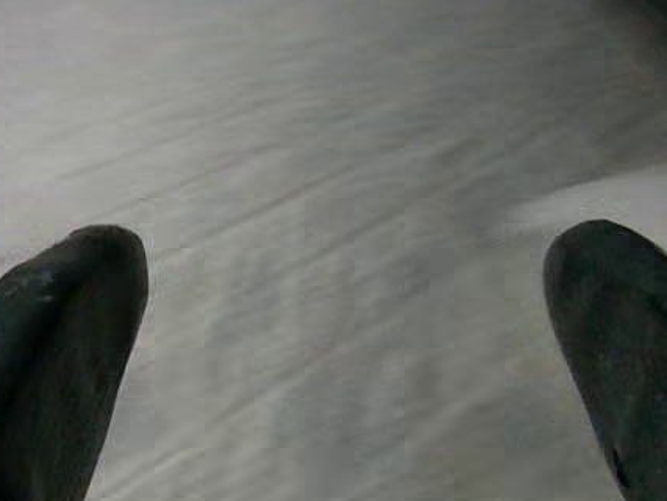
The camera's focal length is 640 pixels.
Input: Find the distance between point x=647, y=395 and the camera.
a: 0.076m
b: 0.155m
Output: a
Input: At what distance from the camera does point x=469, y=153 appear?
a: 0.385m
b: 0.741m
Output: b
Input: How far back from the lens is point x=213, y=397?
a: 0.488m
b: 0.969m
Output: a
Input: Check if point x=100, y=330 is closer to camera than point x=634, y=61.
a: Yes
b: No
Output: a
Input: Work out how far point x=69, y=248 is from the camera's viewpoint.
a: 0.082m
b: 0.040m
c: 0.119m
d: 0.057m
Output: a
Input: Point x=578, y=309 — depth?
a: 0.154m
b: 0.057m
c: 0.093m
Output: c
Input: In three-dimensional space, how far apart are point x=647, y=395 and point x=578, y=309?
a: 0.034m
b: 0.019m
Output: b
